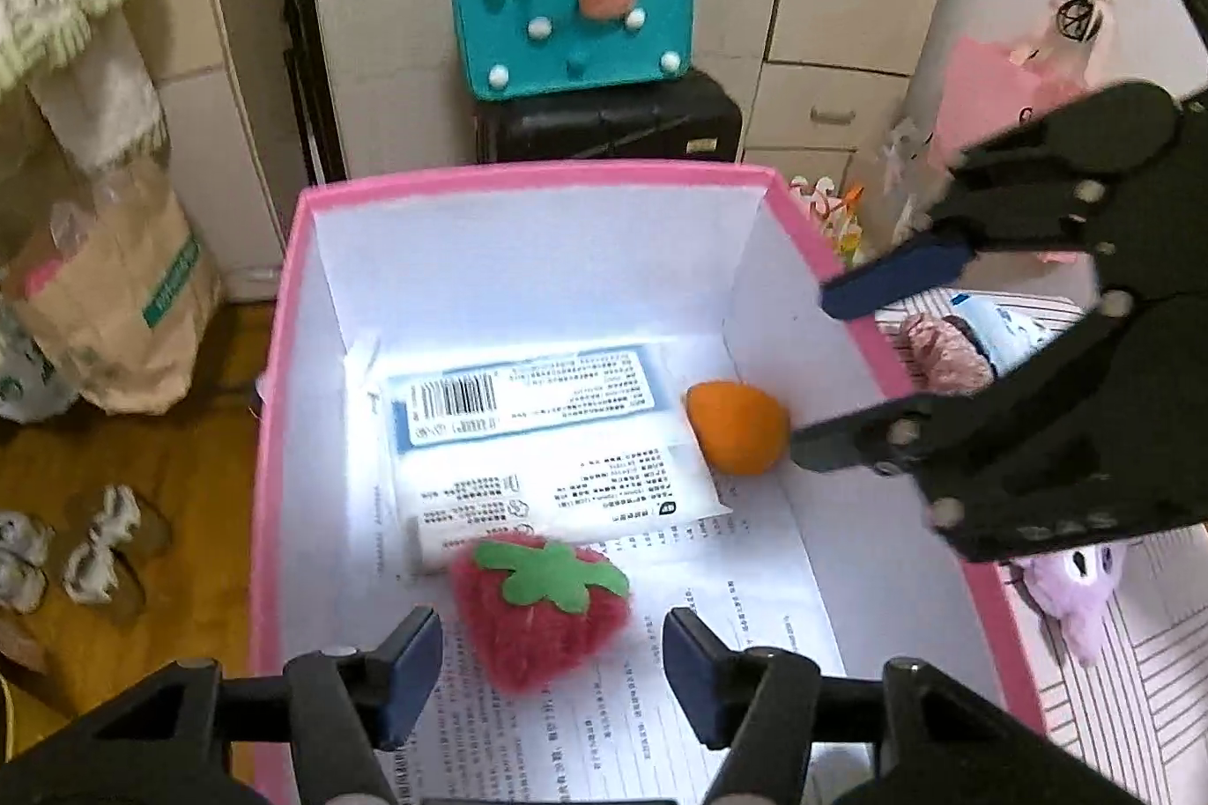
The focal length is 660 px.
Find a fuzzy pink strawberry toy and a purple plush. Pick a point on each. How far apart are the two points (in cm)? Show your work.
Fuzzy pink strawberry toy: at (538, 606), depth: about 22.8 cm
Purple plush: at (1072, 586), depth: about 24.4 cm
Offset in the image plane: about 26.2 cm
Depth offset = 24.4 - 22.8 = 1.6 cm
Straight-line distance = sqrt(offset in the image plane^2 + depth offset^2) = sqrt(26.2^2 + 1.6^2) = 26.2 cm
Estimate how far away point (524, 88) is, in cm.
73.5
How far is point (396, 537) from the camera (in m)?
0.27
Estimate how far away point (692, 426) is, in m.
0.30
